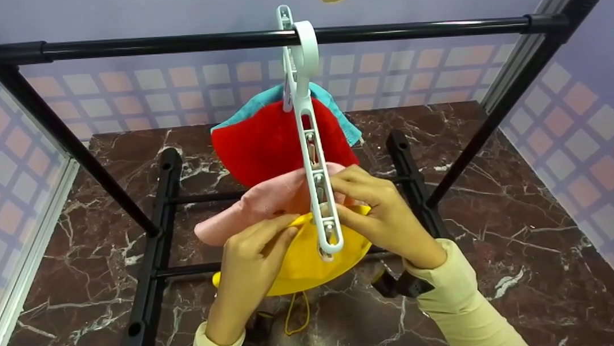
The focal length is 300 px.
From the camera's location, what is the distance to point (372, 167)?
744 millimetres

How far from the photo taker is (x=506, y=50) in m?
0.81

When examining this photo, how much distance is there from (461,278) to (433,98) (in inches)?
26.94

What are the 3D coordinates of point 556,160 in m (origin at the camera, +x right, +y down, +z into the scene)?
(0.609, -0.032, 0.759)

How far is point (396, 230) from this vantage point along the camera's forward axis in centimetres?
32.0

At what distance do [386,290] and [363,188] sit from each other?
146 millimetres

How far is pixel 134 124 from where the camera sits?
2.563 ft

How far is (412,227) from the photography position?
0.32 m

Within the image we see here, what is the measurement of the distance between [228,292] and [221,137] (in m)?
0.26

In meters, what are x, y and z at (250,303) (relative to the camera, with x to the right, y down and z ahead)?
(-0.062, 0.142, 0.328)

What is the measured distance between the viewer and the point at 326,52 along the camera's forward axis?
0.72 meters

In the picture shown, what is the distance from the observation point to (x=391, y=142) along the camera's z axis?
75.9 cm

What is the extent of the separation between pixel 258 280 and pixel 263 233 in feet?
0.17

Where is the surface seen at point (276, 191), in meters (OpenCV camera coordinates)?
(-0.041, 0.025, 0.401)

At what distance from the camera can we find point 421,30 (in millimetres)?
324

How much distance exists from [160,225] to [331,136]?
1.239 feet

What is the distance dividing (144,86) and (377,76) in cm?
59.2

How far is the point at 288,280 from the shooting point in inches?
16.23
